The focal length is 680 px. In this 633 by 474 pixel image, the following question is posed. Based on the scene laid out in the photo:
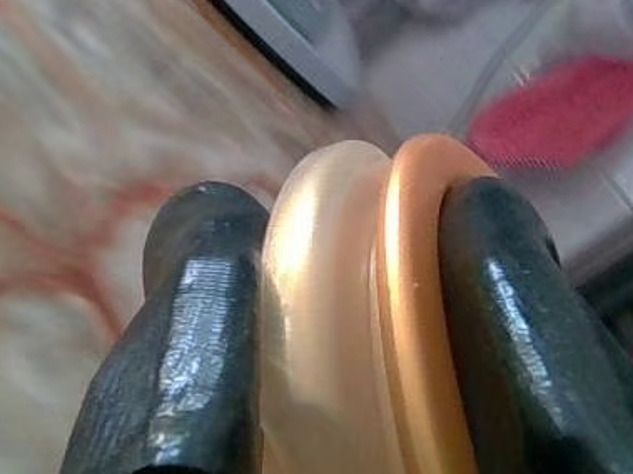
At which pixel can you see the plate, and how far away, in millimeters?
(393,361), 72 millimeters

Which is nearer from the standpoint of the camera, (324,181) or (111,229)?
(324,181)

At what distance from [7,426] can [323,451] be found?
0.143 metres

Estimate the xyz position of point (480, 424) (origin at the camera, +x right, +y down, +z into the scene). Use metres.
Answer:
(0.015, 0.017, 0.065)

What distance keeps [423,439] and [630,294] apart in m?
0.913

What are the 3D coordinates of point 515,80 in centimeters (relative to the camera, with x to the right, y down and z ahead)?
(25.9, -20.4, 88.4)

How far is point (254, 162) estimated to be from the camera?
420mm

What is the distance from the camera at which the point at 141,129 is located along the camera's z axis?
0.334 metres

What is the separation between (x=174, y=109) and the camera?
37.7 centimetres

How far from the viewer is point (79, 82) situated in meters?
0.314

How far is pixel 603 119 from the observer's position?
32.40 inches

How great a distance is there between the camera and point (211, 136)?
1.292 ft

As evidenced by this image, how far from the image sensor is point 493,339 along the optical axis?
0.066 metres

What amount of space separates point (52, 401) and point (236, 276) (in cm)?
15.0

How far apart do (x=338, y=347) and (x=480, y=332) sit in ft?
0.050

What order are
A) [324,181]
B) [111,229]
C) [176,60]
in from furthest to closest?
[176,60] → [111,229] → [324,181]

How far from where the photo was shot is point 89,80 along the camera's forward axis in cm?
32.1

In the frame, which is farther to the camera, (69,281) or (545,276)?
(69,281)
